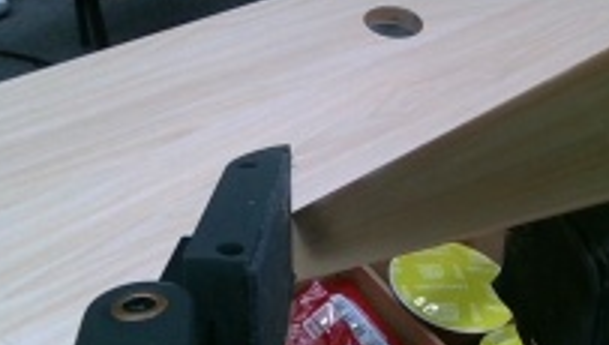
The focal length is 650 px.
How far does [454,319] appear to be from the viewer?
0.247 metres

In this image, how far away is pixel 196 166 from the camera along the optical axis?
0.414m

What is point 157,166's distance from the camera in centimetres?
41.2

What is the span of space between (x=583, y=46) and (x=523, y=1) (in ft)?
0.258

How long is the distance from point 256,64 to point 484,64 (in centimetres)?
17.8

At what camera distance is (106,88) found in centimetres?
46.6

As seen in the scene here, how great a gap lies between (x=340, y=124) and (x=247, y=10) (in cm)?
16.0

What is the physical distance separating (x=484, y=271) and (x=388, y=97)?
0.223 metres

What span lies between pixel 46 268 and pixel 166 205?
0.073 metres

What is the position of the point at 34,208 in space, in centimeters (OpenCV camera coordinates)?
(-15.4, 2.1, 38.4)

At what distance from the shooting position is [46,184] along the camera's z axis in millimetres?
398

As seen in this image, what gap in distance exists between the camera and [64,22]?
5.481 ft

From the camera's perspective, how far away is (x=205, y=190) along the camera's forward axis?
399 mm

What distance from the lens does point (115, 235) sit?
371 millimetres

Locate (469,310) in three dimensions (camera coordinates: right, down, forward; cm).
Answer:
(6.5, 5.4, 25.1)

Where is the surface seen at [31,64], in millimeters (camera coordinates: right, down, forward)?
(-625, -249, 1542)

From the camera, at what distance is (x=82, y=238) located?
36.9 centimetres
